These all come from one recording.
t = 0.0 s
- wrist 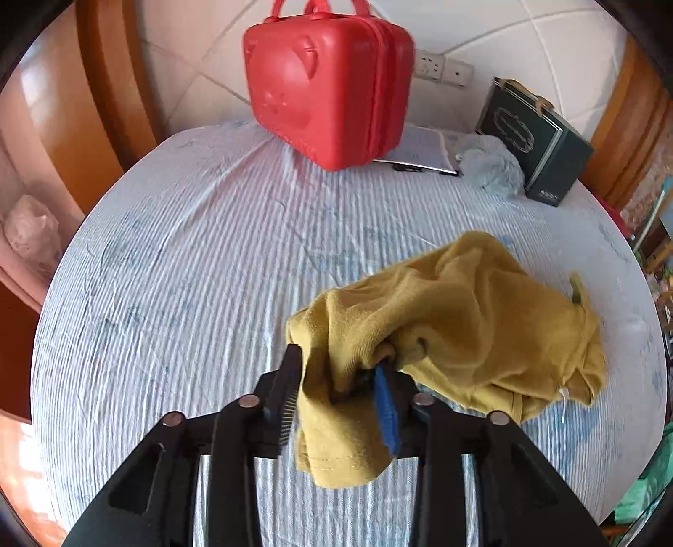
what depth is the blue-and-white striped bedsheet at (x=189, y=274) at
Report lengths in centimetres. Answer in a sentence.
It's 27.5 centimetres away.
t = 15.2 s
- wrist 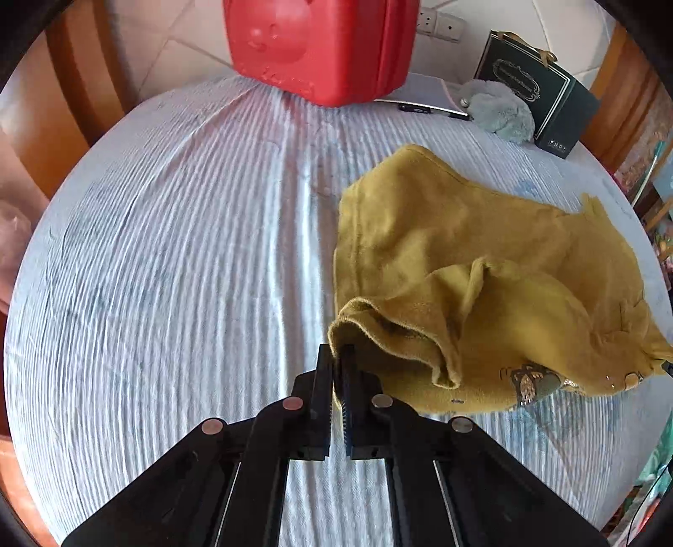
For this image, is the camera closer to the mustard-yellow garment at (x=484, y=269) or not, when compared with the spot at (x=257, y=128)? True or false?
true
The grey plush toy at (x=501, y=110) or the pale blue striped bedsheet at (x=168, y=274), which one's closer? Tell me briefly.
The pale blue striped bedsheet.
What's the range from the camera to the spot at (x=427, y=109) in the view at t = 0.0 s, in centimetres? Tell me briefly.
58.1 centimetres, roughly.
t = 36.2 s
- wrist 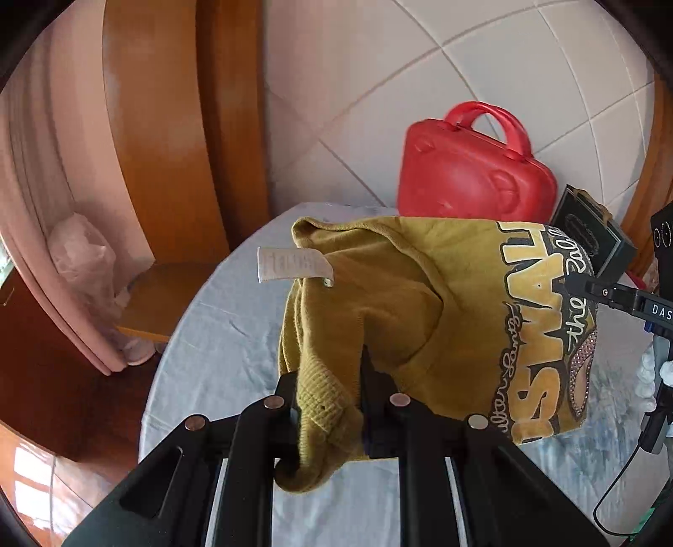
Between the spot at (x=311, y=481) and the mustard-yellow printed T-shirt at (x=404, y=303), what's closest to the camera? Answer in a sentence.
The spot at (x=311, y=481) is the nearer one.
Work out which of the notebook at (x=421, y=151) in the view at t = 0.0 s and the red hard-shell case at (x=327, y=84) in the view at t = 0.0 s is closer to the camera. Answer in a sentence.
Pretty sure it's the red hard-shell case.
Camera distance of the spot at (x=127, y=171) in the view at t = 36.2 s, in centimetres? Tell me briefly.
Somewhere near 48.4 centimetres.
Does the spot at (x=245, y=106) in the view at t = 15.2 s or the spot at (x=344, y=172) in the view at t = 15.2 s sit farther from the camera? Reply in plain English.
Looks like the spot at (x=245, y=106) in the view at t = 15.2 s.
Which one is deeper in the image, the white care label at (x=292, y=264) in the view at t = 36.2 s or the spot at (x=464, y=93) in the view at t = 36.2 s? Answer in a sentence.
The spot at (x=464, y=93) in the view at t = 36.2 s lies farther out.
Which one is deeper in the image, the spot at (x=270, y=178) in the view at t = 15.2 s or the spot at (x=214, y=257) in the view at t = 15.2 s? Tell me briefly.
the spot at (x=270, y=178) in the view at t = 15.2 s
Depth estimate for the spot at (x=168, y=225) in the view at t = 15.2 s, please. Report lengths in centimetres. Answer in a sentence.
That's 19.9 centimetres.
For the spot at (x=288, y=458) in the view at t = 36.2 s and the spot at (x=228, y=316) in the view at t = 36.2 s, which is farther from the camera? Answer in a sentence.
The spot at (x=228, y=316) in the view at t = 36.2 s is the farther one.
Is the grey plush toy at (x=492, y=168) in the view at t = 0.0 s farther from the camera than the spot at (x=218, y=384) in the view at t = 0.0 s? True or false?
true
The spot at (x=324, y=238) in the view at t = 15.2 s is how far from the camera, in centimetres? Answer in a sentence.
The camera is 19.9 centimetres from the spot at (x=324, y=238) in the view at t = 15.2 s.
